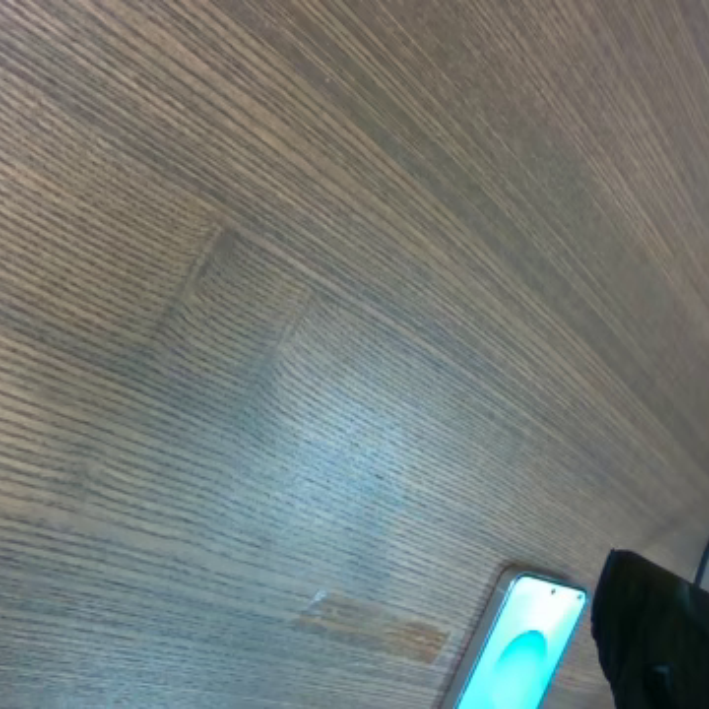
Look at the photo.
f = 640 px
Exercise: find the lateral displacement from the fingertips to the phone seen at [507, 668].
0.099 m right
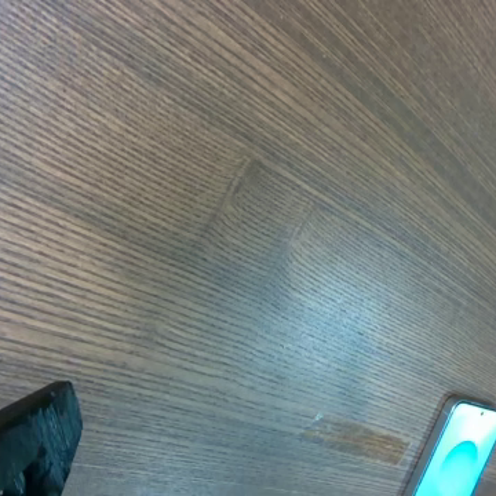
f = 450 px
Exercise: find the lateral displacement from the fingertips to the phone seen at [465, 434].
0.109 m right
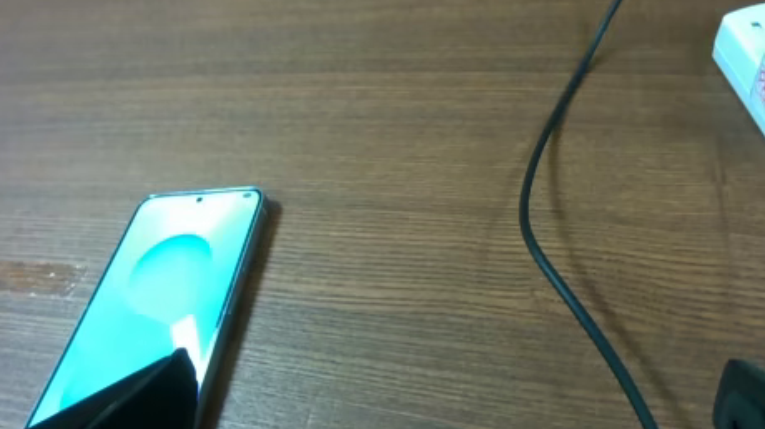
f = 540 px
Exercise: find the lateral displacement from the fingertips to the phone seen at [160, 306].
0.127 m left
